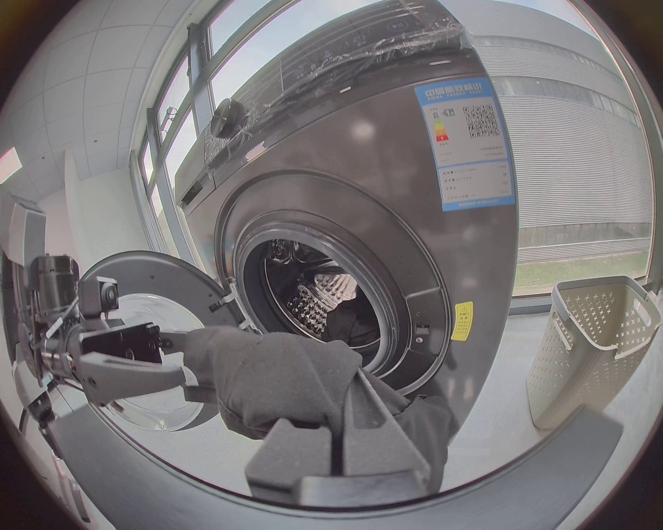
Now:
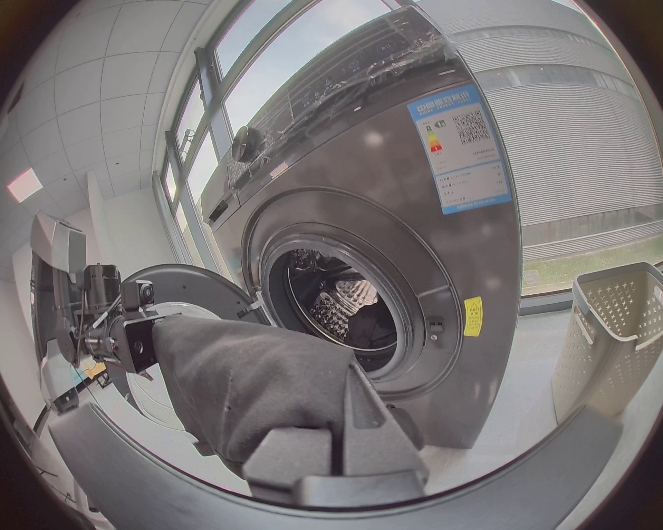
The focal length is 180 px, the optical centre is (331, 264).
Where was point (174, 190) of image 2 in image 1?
[151, 171]
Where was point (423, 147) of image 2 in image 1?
[428, 135]
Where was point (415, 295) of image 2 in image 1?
[402, 296]
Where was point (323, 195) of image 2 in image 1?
[309, 179]
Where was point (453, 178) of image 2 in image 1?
[457, 173]
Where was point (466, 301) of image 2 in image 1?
[457, 305]
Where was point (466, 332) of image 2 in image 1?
[454, 336]
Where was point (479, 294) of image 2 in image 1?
[471, 298]
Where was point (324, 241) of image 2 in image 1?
[307, 232]
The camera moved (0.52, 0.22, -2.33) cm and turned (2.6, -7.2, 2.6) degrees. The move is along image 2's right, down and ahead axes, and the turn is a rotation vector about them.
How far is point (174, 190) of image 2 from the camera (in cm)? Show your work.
Same point in image 1: (151, 171)
Lens distortion: too large to triangulate
Depth by eye ≈ 219.4 cm
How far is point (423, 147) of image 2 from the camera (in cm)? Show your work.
Same point in image 1: (428, 135)
Lens distortion: too large to triangulate
Depth by eye ≈ 13.5 cm
